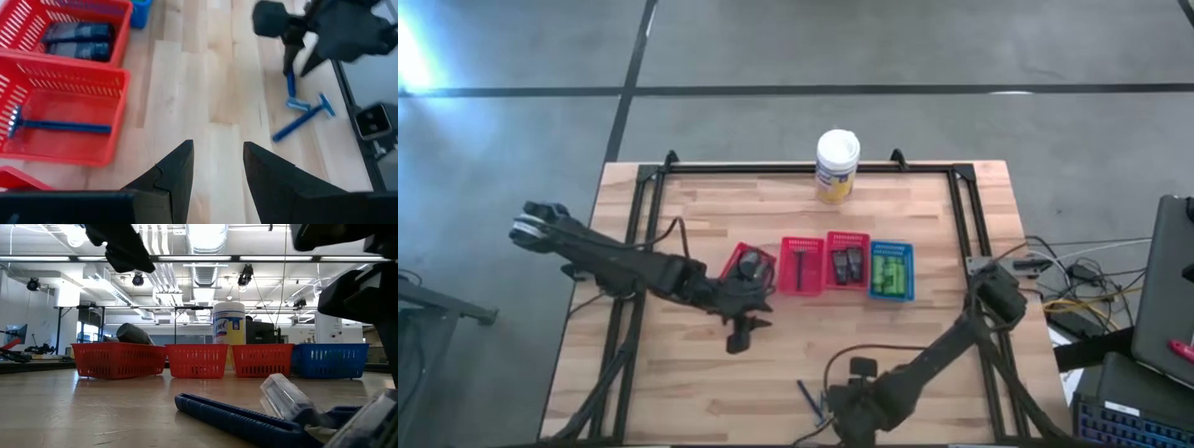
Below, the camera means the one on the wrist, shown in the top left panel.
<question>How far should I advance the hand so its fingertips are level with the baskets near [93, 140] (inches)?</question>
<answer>~5.0 inches</answer>
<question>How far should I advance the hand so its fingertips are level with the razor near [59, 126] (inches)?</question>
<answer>~5.2 inches</answer>
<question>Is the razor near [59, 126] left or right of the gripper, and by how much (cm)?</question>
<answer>18.7 centimeters left</answer>
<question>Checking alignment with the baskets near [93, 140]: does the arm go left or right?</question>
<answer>Left</answer>
